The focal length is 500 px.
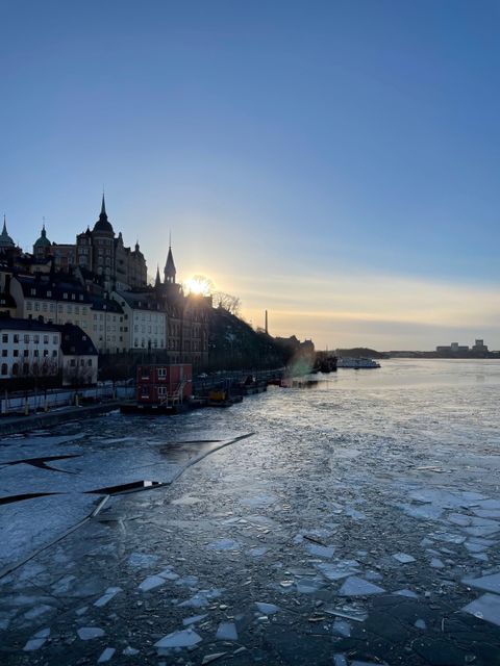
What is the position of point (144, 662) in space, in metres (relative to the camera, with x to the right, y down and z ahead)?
(-1.59, 4.95, 7.58)

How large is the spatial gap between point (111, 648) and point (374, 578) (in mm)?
5552

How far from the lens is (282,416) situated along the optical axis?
45156 mm

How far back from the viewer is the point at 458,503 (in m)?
16.3

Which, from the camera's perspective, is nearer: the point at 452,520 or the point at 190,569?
the point at 190,569

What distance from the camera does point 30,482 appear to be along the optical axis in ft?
64.3

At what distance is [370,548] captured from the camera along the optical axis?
12344 mm

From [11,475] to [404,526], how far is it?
1576 cm

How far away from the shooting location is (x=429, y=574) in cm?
1093

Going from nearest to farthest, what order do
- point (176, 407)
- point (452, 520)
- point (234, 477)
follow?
point (452, 520) → point (234, 477) → point (176, 407)

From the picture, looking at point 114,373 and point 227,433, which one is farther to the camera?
point 114,373

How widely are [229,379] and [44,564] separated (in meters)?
67.8

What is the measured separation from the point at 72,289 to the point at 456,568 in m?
74.4

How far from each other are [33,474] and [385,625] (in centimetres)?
1683

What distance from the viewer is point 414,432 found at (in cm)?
3325

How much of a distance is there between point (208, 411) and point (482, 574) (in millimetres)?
41587

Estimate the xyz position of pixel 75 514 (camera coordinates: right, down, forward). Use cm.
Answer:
(-529, 551, 1530)

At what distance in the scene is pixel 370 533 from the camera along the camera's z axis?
13477 millimetres

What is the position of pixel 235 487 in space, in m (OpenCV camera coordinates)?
(-0.52, 5.74, 18.75)

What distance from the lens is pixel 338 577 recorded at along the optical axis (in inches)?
424

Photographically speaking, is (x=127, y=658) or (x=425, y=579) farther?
(x=425, y=579)

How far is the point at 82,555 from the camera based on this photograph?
1198 centimetres

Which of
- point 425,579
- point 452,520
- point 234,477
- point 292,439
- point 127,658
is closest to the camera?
point 127,658
